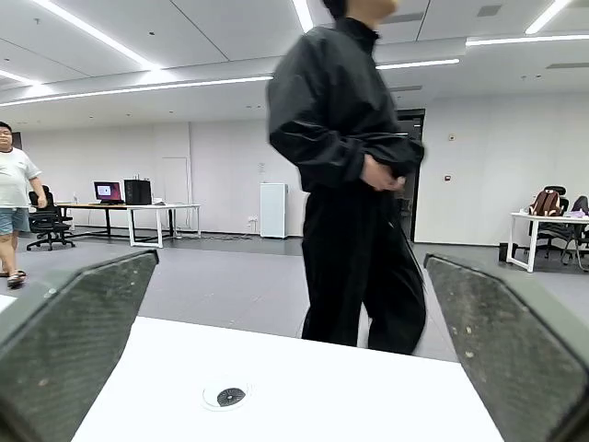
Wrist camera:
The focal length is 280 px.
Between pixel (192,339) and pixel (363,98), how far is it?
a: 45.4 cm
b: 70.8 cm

b

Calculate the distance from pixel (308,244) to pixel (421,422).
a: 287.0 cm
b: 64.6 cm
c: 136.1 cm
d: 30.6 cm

b

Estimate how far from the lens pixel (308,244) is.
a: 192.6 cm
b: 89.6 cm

b

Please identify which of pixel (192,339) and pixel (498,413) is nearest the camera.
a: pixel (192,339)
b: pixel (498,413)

b

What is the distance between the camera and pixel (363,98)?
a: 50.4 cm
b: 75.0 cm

b

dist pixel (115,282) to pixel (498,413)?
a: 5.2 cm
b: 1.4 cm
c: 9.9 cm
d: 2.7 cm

c

